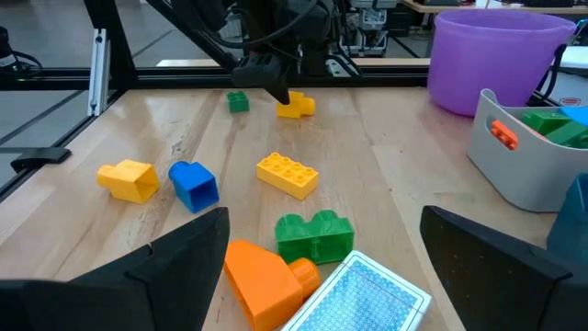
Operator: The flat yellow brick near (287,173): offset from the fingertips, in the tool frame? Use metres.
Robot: Measured from the fingertips in the tool frame, the flat yellow brick near (287,173) lies 0.020 m to the left, 0.064 m down and 0.204 m forward.
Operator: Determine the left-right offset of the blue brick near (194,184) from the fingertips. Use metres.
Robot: 0.109 m to the left to line up with the blue brick near (194,184).
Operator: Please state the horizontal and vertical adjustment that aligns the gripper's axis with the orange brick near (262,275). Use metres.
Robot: The sideways and vertical offset from the gripper's axis to the orange brick near (262,275) is 0.034 m to the left and 0.089 m down.
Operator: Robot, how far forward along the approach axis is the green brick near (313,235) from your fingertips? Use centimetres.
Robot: 10.8 cm.
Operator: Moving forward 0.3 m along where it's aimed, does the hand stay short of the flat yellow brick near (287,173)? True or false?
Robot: False
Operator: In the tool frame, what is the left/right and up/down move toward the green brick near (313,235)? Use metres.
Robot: The in-plane displacement from the gripper axis to the green brick near (313,235) amounts to 0.004 m to the right and 0.080 m down.
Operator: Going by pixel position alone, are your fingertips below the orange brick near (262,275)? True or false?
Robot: False.
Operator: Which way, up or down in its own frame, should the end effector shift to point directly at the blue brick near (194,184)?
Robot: To aim directly at the blue brick near (194,184), the end effector must shift, in its own frame, down.
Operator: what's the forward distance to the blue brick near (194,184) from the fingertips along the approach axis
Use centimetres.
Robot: 16.9 cm more.
